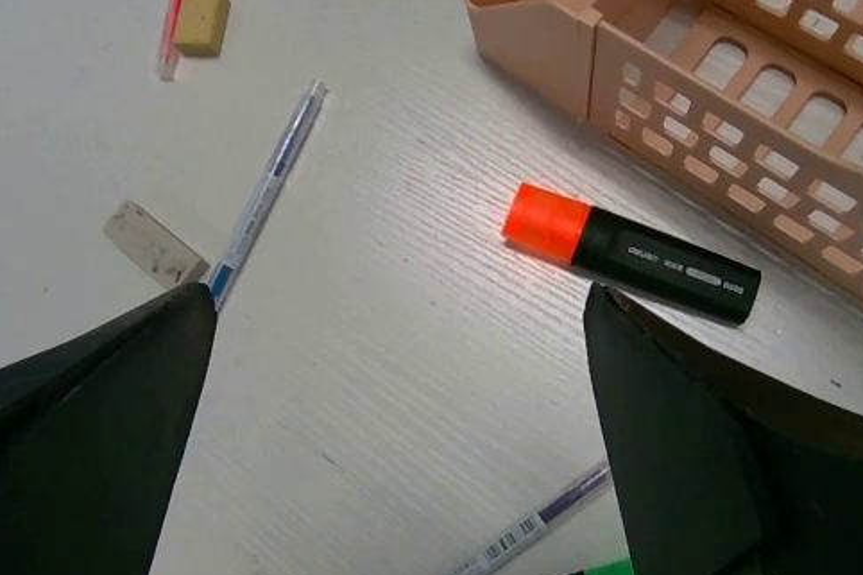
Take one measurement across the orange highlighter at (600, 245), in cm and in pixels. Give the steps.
Real span ≈ 10.6 cm
Opposite edges: (507, 210), (753, 304)
Span in the image = √((753 - 507)² + (304 - 210)²) = 263 px
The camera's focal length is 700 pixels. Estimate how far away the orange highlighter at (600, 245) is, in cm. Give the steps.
Depth = focal length · real span / span in the image = 700 · 10.6 / 263 = 28.2 cm
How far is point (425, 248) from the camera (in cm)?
32.1
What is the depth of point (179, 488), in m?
0.31
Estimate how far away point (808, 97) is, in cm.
30.3
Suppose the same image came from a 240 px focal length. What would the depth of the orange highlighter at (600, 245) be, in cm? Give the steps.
Depth = focal length · real span / span in the image = 240 · 10.6 / 263 = 9.7 cm
